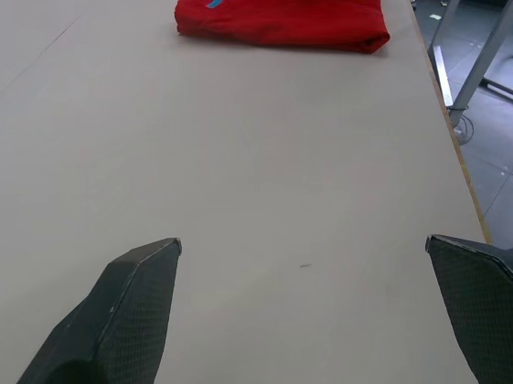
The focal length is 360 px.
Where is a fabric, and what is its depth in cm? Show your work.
Position in the image: (242, 22)
Edge pixels: (177, 26), (385, 26)
Size in pixels = 385 − 177 = 208 px
Real size ≈ 22.1 cm
Depth = focal length × real size / size in pixels = 360 × 22.1 / 208 = 38.3 cm
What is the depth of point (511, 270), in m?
0.069
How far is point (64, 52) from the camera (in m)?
0.370
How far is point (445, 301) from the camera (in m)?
0.092
